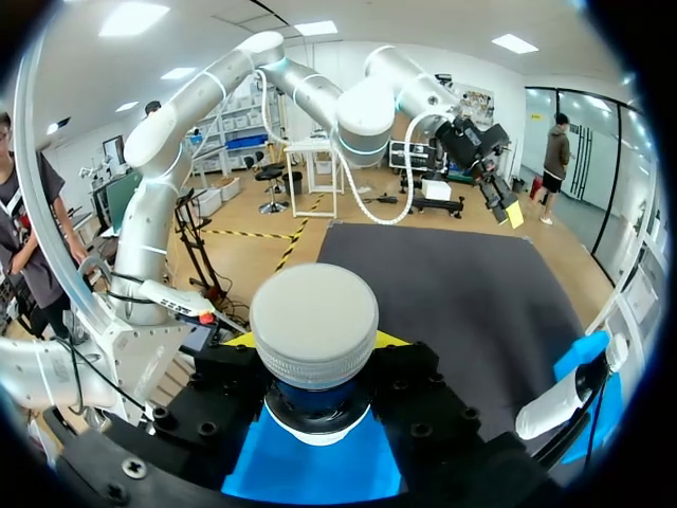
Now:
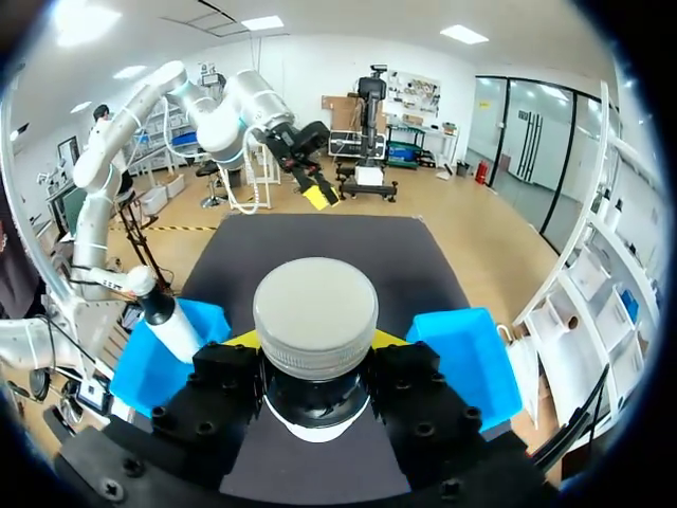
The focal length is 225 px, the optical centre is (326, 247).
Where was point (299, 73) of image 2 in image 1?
[356, 81]
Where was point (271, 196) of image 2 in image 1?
[337, 205]
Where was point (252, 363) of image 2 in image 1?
on the gripper
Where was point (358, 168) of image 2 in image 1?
[425, 182]
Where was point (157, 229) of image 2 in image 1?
[210, 232]
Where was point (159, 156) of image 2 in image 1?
[211, 158]
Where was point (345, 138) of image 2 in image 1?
[405, 149]
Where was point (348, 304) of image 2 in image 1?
moved
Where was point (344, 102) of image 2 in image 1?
hidden
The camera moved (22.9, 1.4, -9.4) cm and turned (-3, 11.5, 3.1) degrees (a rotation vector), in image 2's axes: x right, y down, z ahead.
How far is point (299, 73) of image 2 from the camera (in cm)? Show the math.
In image 1: (356, 81)
Lens distortion: too large to triangulate
Depth ≈ 316.4 cm
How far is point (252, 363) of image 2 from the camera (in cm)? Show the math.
In image 1: it moves with the camera, so can't triangulate
Depth ≈ 7.7 cm
